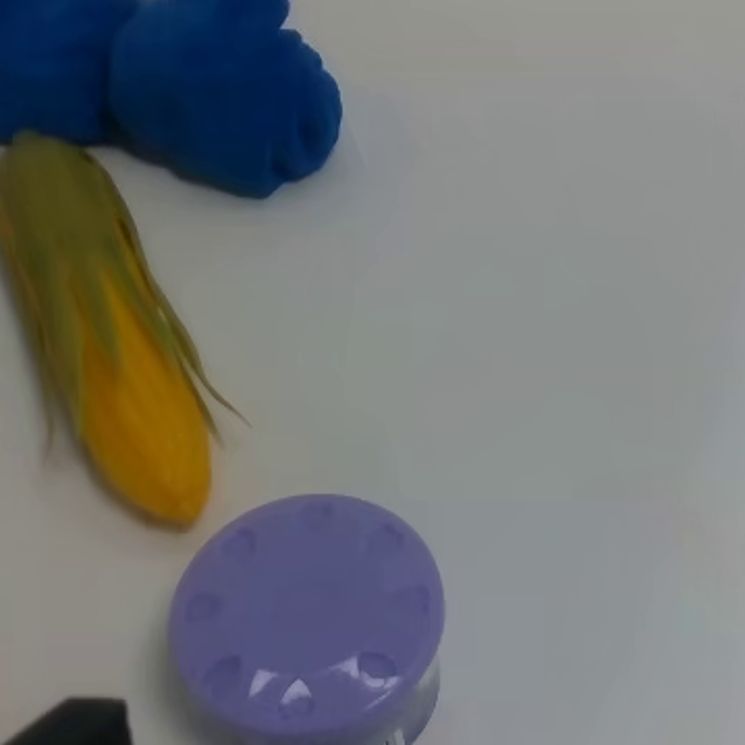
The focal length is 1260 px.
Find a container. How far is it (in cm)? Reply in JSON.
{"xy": [310, 633], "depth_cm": 35.9}
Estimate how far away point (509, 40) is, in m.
0.631
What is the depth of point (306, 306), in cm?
52.8
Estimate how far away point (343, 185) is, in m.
0.571
